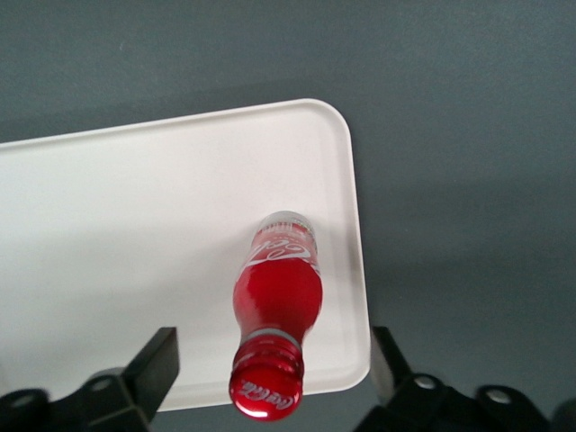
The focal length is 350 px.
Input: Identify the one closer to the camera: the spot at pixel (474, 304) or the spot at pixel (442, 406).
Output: spot at pixel (442, 406)
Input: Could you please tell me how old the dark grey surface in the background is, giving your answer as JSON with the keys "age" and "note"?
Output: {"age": null, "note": "The age of the surface can't be told from the photo."}
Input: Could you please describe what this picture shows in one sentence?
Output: A red Coca-Cola bottle lies on a white tray with rounded corners, which rests on a dark grey surface, with black gripper fingers visible at the bottom edge.
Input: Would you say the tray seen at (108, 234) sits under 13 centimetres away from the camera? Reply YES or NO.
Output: NO
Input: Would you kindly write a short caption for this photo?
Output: A red soda bottle on a white tray, in front of a gripper.
